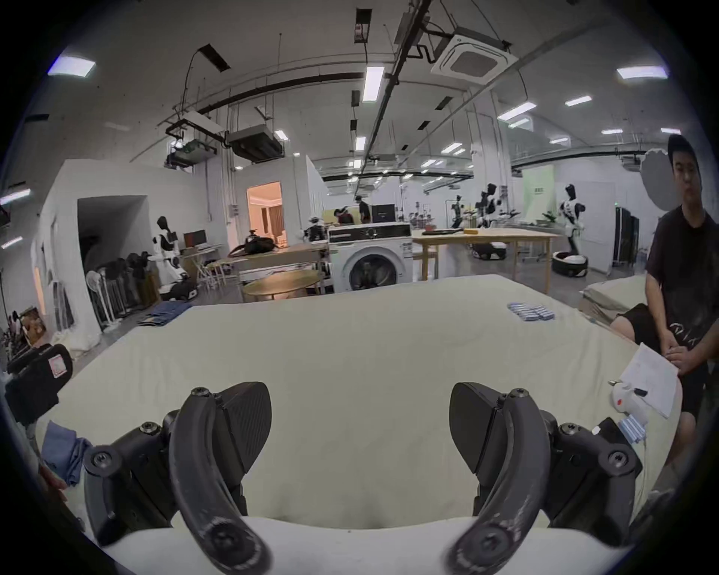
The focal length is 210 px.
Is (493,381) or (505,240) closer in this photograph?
(493,381)

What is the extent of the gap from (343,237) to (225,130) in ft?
18.38

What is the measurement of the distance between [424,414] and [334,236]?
1261 millimetres

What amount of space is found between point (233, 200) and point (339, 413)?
6833mm

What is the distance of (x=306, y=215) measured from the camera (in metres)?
5.95

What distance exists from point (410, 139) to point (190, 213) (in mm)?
8522

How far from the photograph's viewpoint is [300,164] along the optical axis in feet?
18.00

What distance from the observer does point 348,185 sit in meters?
7.90

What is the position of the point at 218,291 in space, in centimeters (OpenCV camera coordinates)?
(-261.1, 7.6, 338.3)

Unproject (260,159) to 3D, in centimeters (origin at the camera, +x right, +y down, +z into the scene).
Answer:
(-290.3, -374.5, 506.3)

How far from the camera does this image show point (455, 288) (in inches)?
35.16

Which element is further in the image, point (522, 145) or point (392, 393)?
point (522, 145)

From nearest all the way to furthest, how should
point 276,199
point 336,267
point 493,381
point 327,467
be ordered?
point 327,467
point 493,381
point 336,267
point 276,199

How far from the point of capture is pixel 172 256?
2.71 metres

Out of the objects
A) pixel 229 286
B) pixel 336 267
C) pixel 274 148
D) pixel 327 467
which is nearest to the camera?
pixel 327 467

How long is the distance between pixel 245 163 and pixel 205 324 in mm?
6921

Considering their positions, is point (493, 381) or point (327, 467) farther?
point (493, 381)

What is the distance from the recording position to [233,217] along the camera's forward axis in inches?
213.17

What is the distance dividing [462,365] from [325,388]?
0.988 feet

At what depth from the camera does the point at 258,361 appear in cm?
50.0

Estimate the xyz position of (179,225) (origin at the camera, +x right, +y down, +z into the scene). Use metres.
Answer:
(-4.507, -1.564, 3.918)

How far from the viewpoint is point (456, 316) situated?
0.64 metres

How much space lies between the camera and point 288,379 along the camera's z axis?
1.406ft
